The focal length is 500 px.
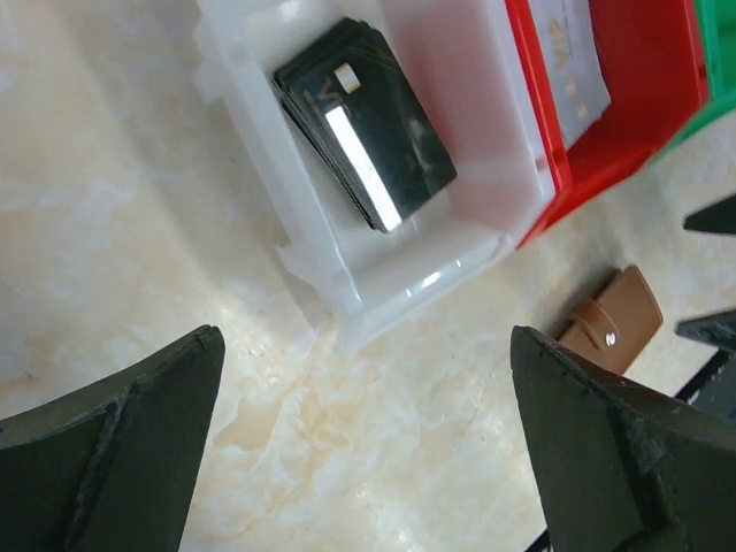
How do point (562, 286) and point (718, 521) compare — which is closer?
point (718, 521)

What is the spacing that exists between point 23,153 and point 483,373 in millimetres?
288

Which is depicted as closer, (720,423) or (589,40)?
(720,423)

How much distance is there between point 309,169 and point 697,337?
24.6cm

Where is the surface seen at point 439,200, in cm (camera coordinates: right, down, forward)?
(4.3, -4.5, 29.7)

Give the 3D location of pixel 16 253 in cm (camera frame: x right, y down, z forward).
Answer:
(-15.4, -1.0, 21.5)

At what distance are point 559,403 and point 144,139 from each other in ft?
0.687

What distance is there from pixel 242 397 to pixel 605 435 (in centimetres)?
21.7

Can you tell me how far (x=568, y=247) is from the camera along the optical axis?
1.165ft

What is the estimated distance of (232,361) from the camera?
10.43 inches

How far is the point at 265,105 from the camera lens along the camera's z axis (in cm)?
17.5

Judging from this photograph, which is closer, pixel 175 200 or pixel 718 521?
pixel 718 521

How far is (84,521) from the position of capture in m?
0.078

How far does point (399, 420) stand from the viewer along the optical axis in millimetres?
318

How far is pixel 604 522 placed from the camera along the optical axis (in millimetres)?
90

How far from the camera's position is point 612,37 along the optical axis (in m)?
0.291

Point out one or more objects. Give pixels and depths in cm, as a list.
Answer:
- white bin (329, 269): 19.6 cm

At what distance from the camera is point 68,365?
0.232m
